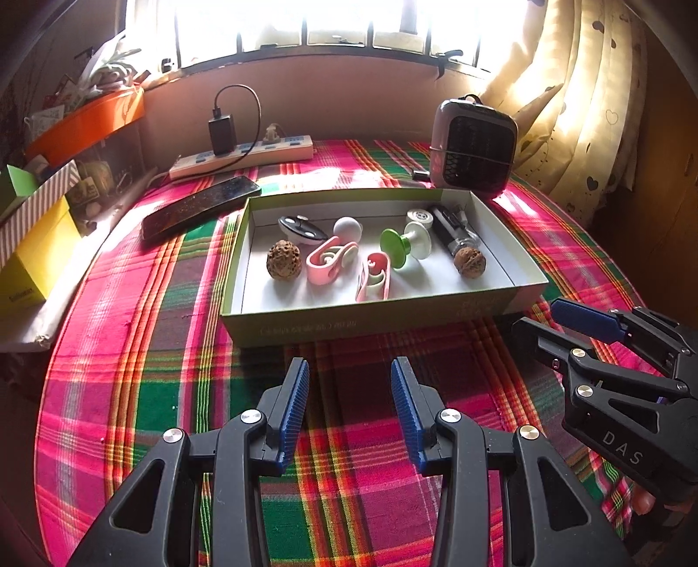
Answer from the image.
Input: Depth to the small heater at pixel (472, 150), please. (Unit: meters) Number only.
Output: 0.278
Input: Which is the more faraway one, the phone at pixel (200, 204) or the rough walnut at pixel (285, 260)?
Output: phone
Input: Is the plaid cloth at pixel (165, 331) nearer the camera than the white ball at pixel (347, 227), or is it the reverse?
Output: plaid cloth
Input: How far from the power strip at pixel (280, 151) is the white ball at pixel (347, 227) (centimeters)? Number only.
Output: 25.8
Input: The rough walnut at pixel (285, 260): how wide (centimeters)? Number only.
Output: 2.7
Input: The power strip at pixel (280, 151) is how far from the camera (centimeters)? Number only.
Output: 37.9
